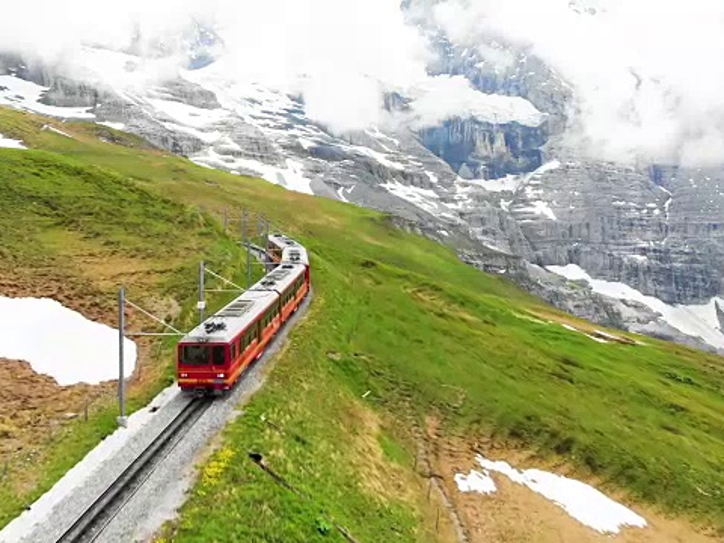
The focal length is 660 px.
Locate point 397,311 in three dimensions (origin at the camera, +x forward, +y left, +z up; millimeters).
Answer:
(70418, -3744, -4268)

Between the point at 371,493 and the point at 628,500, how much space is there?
21.9 m

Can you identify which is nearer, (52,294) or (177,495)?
(177,495)

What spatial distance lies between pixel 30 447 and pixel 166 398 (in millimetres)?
8385

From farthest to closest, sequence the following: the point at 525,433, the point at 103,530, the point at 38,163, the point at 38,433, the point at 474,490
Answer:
the point at 38,163
the point at 525,433
the point at 474,490
the point at 38,433
the point at 103,530

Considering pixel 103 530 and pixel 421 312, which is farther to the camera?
pixel 421 312

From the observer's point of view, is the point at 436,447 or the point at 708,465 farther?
the point at 708,465

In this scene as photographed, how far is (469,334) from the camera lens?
72.0 m

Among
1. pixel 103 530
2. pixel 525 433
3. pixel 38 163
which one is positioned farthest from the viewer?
pixel 38 163

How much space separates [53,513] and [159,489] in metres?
3.84

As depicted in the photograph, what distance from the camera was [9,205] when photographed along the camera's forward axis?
58165 millimetres

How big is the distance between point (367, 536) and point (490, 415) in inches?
936

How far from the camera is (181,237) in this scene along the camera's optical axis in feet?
209

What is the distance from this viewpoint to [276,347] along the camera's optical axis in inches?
1877

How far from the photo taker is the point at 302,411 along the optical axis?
1458 inches

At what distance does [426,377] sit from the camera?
173 feet

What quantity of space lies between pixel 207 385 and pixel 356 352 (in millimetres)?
19757

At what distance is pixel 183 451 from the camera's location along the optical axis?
1143 inches

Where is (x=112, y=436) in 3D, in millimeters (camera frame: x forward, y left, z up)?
(30852, 11869, -7858)

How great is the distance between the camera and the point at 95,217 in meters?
62.1

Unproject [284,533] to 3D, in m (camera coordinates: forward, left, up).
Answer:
(24.26, 2.88, -9.67)

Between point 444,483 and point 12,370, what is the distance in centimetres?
2540

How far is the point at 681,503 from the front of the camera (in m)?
46.4
